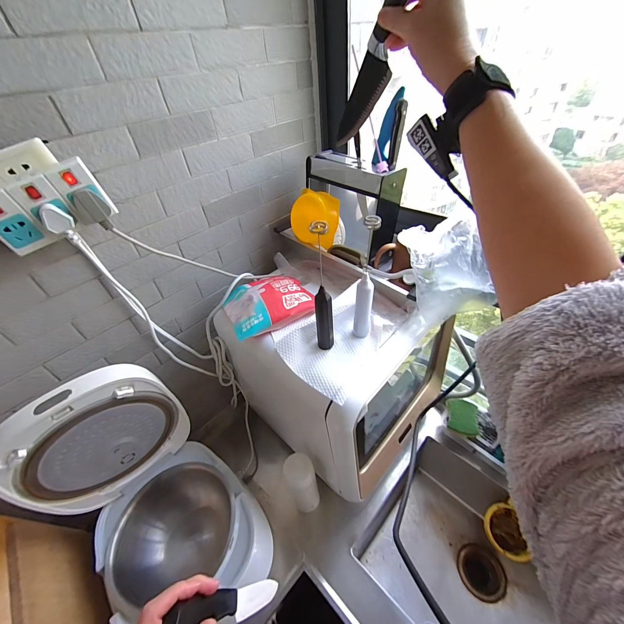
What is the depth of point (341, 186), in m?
0.61
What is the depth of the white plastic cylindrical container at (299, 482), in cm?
64.5
